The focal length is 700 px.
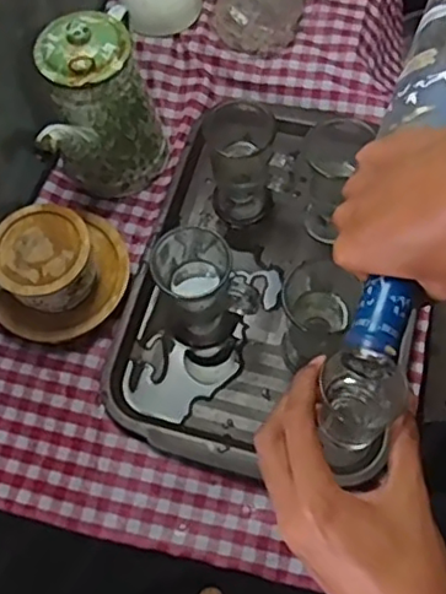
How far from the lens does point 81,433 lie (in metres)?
0.74

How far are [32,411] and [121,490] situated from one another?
0.419 feet

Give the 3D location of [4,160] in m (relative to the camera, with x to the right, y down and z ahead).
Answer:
(-0.251, -0.159, 0.799)

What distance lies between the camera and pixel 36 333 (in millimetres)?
746

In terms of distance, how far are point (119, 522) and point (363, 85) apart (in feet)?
1.91

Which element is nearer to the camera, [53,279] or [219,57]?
[53,279]

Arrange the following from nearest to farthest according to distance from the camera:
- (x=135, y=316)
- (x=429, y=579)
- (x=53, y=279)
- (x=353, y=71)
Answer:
(x=429, y=579) → (x=53, y=279) → (x=135, y=316) → (x=353, y=71)

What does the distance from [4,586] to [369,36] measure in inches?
29.99

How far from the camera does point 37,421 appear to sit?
75.5 centimetres

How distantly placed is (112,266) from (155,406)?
201 mm

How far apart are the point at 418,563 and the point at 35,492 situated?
18.87 inches

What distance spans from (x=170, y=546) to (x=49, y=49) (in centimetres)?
50.0

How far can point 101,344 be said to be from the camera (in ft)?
2.53

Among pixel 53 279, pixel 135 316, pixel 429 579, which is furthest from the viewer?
pixel 135 316

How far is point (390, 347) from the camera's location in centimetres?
36.3

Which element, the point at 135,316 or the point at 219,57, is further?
the point at 219,57

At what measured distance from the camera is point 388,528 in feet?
1.14

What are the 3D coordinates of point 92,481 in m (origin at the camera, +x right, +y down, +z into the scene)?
(-0.130, 0.183, 0.724)

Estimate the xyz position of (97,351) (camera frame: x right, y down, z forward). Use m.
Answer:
(-0.134, 0.057, 0.765)

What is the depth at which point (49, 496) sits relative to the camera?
0.72 metres

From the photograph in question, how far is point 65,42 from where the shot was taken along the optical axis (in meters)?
0.67

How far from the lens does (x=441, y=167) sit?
1.111ft

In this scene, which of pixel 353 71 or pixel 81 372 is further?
pixel 353 71
